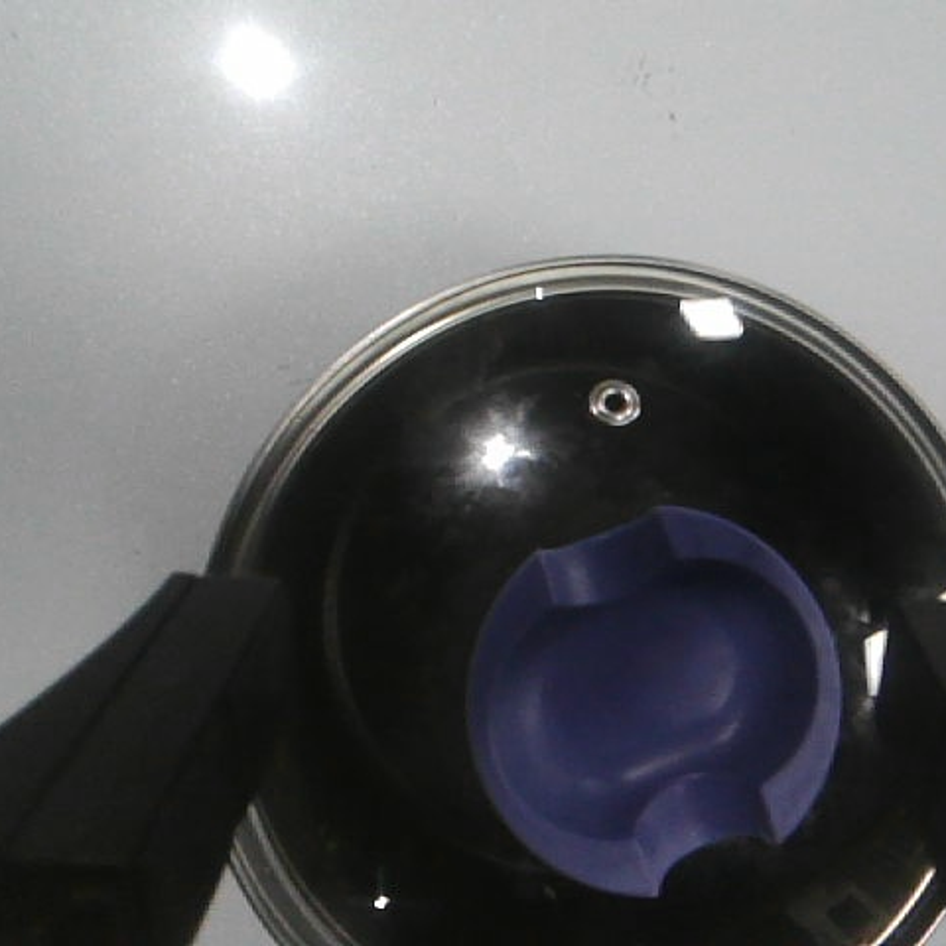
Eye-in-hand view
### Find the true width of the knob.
It's about 61 millimetres across.

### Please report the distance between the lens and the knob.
The knob sits about 158 millimetres away.

